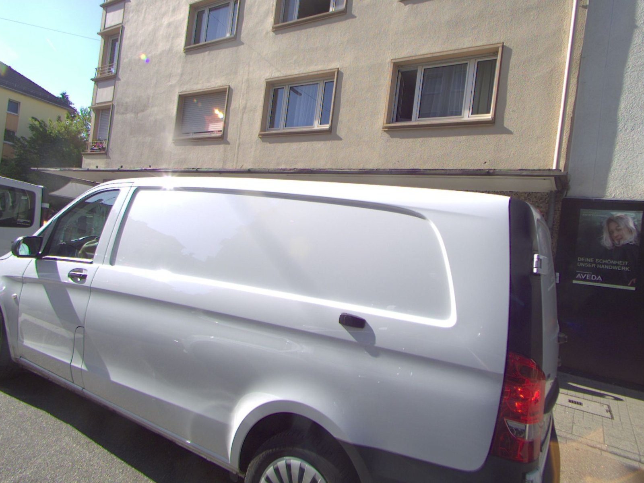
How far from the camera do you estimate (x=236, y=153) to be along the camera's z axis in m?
11.2

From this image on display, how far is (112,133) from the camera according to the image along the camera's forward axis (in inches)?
587

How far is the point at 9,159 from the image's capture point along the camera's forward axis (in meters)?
36.6

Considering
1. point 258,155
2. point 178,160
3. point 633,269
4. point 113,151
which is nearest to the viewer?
point 633,269

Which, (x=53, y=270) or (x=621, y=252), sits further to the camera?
(x=621, y=252)

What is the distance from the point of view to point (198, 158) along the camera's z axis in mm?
12099

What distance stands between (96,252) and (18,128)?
48.1m

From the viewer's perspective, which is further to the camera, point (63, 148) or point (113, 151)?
point (63, 148)

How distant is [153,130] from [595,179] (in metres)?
12.6

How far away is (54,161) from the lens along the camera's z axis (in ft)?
142

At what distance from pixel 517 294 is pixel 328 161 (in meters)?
8.21

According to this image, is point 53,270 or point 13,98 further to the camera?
point 13,98

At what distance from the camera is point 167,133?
13079mm

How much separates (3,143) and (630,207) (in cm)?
4946

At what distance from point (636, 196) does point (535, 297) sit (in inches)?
244

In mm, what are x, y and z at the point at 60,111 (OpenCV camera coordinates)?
(-27084, -13008, 43527)

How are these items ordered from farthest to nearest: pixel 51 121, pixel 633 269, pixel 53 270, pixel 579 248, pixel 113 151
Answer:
1. pixel 51 121
2. pixel 113 151
3. pixel 579 248
4. pixel 633 269
5. pixel 53 270

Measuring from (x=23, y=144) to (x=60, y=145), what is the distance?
719 cm

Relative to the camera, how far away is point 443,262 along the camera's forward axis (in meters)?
1.62

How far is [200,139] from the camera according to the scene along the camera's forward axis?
1210 centimetres

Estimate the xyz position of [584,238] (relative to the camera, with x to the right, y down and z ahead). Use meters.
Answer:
(4.32, -0.05, 6.29)

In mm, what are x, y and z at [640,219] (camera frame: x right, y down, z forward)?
(4960, -337, 5902)

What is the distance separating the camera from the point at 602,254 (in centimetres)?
612
